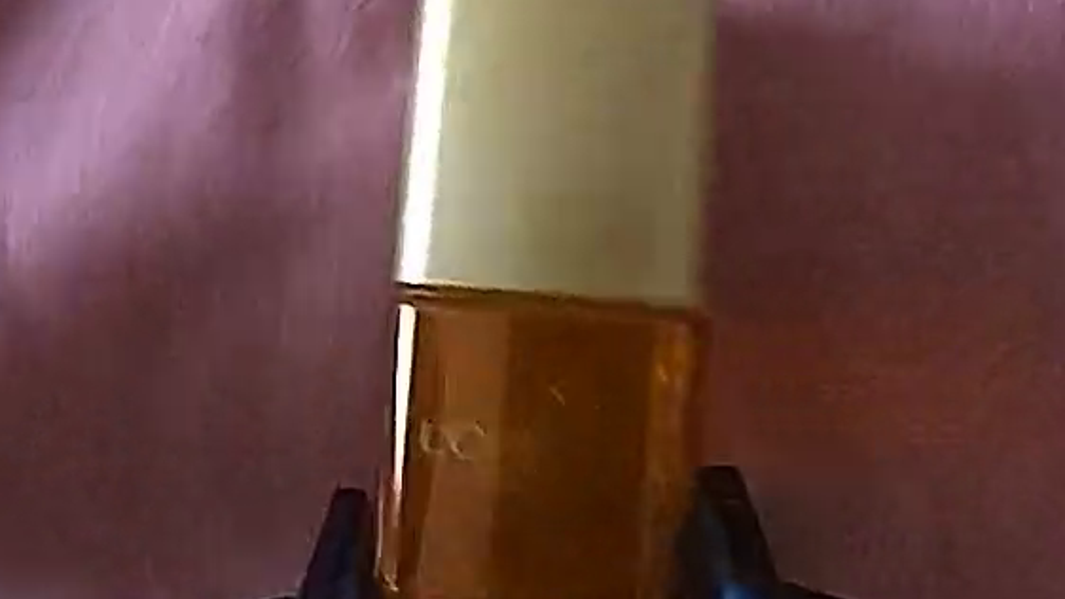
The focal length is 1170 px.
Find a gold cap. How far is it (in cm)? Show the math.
Pixel: (559, 118)
Endpoints: (413, 93), (710, 117)
Apparent size = √((710 - 413)² + (117 - 93)²) = 298 px
Actual size ≈ 2.7 cm
Depth = focal length · actual size / apparent size = 1170 · 2.7 / 298 = 10.6 cm
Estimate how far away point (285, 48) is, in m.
0.13
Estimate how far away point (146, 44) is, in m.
0.14
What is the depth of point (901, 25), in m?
0.12
